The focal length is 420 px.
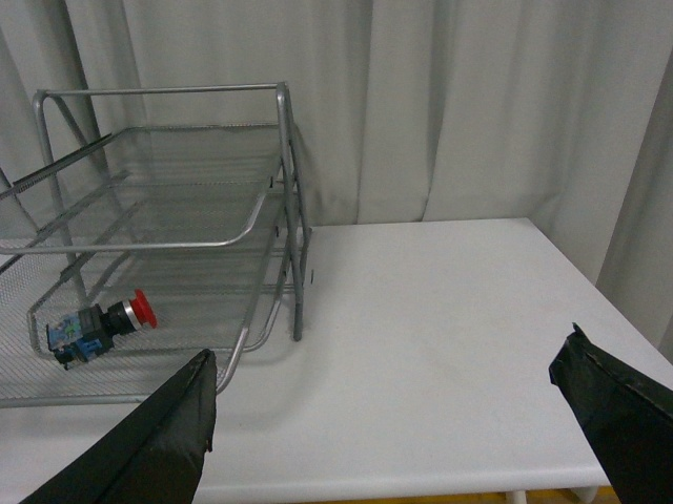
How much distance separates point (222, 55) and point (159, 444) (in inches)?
24.34

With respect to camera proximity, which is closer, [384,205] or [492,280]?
[492,280]

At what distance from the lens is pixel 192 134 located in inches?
25.09

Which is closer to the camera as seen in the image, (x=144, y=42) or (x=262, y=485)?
(x=262, y=485)

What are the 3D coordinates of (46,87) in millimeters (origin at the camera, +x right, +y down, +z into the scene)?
(-411, -241, 587)

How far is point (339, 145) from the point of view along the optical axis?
0.67 metres

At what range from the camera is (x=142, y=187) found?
61.1 centimetres

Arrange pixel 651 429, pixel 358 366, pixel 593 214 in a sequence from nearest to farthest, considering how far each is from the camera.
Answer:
pixel 651 429
pixel 358 366
pixel 593 214

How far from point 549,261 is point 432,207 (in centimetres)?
21.0

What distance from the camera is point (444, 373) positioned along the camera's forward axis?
0.45 metres

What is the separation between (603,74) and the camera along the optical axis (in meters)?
0.60

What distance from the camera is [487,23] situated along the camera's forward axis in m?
0.57

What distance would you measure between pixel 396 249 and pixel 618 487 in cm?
60.1

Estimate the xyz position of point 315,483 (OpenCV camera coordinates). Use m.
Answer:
(-0.017, 0.189, 0.347)

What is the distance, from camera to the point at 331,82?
613mm

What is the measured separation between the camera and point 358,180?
70.4cm

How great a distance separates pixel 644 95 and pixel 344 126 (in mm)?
421

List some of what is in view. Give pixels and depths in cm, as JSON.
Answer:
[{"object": "button", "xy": [98, 324], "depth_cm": 34.7}, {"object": "rack", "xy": [285, 158], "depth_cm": 49.0}]
